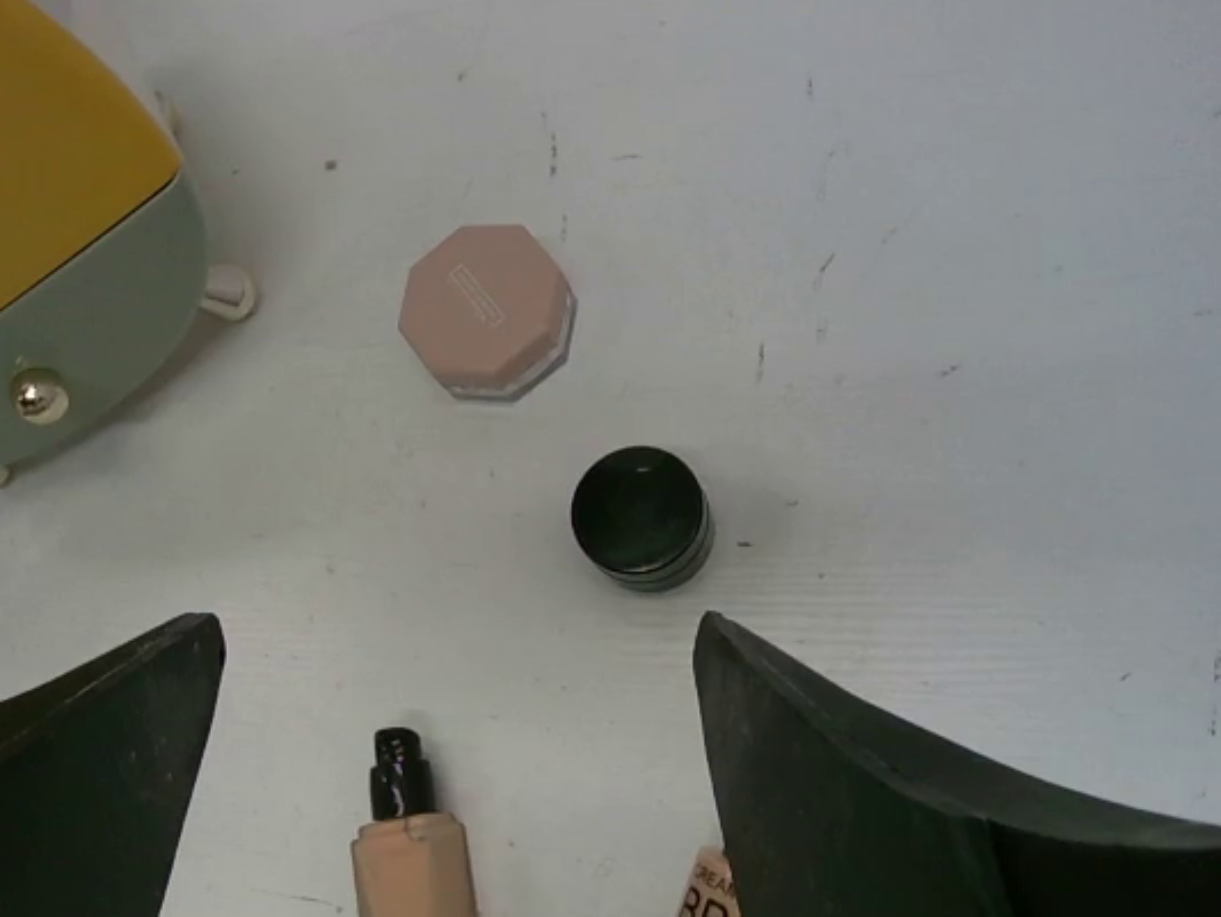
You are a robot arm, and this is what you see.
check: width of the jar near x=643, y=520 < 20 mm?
nope

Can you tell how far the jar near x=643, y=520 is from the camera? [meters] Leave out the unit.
0.298

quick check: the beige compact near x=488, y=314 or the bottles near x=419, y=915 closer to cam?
bottles

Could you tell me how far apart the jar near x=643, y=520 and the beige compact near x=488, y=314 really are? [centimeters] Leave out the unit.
10.4

